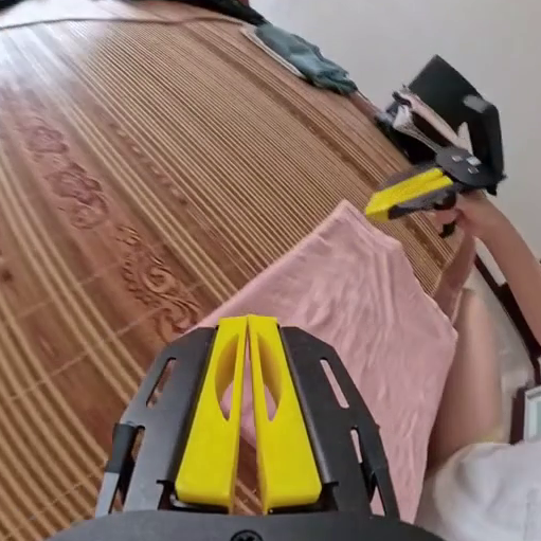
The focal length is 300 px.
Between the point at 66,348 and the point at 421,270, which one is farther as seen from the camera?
the point at 421,270

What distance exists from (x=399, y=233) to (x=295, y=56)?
0.788 metres

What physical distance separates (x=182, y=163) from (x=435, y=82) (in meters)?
2.494

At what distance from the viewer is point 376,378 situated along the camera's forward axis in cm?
42.3

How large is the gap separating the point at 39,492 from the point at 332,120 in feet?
3.529

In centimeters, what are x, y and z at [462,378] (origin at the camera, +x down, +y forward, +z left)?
(26.7, 67.6, -52.2)

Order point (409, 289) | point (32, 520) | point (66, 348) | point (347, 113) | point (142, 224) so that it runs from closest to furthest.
point (32, 520) → point (66, 348) → point (142, 224) → point (409, 289) → point (347, 113)

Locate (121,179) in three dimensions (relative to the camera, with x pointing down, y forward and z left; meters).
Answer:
(-0.137, 0.392, 0.211)

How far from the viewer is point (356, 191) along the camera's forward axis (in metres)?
0.715

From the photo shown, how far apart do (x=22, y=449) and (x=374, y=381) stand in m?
0.451

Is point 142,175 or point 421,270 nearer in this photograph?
point 142,175

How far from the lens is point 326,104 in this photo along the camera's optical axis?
954mm

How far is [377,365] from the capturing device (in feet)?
1.437

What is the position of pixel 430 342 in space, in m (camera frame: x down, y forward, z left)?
(0.134, 0.545, -0.325)

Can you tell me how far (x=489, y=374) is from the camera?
0.650 metres

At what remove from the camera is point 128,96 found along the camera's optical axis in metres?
0.511

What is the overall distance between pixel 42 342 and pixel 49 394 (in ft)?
0.174

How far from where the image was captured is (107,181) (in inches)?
14.94

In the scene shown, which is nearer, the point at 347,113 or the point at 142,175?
the point at 142,175

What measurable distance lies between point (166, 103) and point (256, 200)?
30.0 cm

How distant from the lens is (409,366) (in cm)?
47.7

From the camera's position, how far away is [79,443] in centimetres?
20.4

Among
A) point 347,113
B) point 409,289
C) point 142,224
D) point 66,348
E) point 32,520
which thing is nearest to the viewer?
point 32,520
